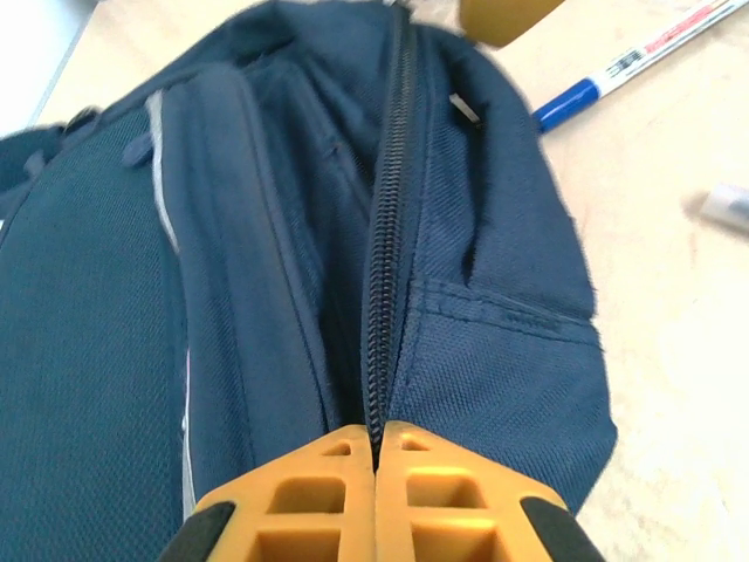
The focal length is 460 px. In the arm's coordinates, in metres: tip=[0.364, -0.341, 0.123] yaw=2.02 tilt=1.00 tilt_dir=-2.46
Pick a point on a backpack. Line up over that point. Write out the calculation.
Backpack: at (276, 251)
Where the gripper would land: (422, 469)
Gap right in the image ~ -0.044 m
Gap up in the image ~ 0.070 m
Image right, in the arm's axes = (cos(yaw), sin(yaw)) = (cos(2.02), sin(2.02)) = (-0.434, 0.901)
Image up, in the arm's axes = (-sin(yaw), cos(yaw)) = (-0.901, -0.434)
Move = gap right * image right + gap up * image up = -0.044 * (-0.434, 0.901) + 0.070 * (-0.901, -0.434) = (-0.044, -0.070) m
Target = tip + move = (0.364, -0.341) + (-0.044, -0.070) = (0.320, -0.411) m
Distance to move = sqrt((-0.044)**2 + (-0.070)**2) = 0.083 m
Lined up before the move (within 0.02 m)? 0.083 >= 0.02, so no
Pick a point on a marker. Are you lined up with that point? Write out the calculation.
Marker: at (638, 59)
Where the gripper would land: (422, 469)
Gap right in the image ~ 0.107 m
Gap up in the image ~ 0.199 m
Image right, in the arm's axes = (cos(yaw), sin(yaw)) = (cos(2.02), sin(2.02)) = (-0.434, 0.901)
Image up, in the arm's axes = (-sin(yaw), cos(yaw)) = (-0.901, -0.434)
Move = gap right * image right + gap up * image up = 0.107 * (-0.434, 0.901) + 0.199 * (-0.901, -0.434) = (-0.226, 0.010) m
Target = tip + move = (0.364, -0.341) + (-0.226, 0.010) = (0.138, -0.331) m
Distance to move = sqrt((-0.226)**2 + 0.010**2) = 0.226 m
Lined up (within 0.02 m)? 0.226 >= 0.02, so no
